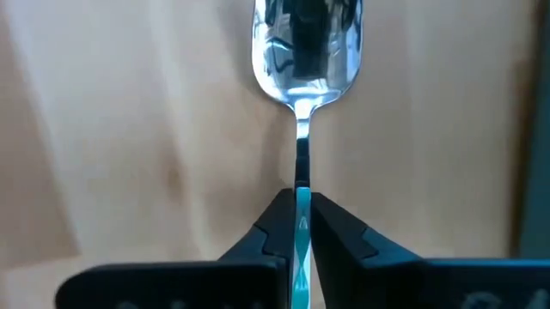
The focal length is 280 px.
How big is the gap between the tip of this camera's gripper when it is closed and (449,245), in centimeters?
6.1

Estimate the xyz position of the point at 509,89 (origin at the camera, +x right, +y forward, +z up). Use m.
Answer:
(0.084, 0.101, 0.024)

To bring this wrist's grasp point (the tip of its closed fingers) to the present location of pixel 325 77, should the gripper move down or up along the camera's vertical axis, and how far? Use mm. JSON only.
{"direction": "up", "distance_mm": 43}

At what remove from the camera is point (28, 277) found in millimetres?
98

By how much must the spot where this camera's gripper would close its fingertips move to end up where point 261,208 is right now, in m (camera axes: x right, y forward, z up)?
(-0.017, -0.008, -0.001)

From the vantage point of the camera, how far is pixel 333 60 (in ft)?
0.295

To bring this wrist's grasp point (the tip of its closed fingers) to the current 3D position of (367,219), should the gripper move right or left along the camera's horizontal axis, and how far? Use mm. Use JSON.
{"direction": "right", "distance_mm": 23}

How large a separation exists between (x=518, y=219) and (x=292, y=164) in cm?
9.7

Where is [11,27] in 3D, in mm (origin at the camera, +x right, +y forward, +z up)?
(-80, 83, 38)

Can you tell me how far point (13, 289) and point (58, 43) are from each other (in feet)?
0.287

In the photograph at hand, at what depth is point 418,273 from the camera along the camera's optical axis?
0.126 feet

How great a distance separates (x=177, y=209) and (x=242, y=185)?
0.080ft

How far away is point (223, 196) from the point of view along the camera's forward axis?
99 millimetres

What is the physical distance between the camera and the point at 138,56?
88 mm

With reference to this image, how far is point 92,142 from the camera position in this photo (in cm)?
9.1

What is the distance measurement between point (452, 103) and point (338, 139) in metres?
0.044

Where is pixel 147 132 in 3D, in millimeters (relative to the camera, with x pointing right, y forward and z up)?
(-44, 92, 7)

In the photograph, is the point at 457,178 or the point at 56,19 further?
the point at 457,178

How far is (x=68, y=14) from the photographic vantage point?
0.083 meters

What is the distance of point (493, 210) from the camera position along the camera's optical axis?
11.1cm

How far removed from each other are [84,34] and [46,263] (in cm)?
8.0

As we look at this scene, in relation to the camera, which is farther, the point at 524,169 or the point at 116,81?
the point at 524,169

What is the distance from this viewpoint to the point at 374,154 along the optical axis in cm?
10.2

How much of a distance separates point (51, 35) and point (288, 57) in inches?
2.85
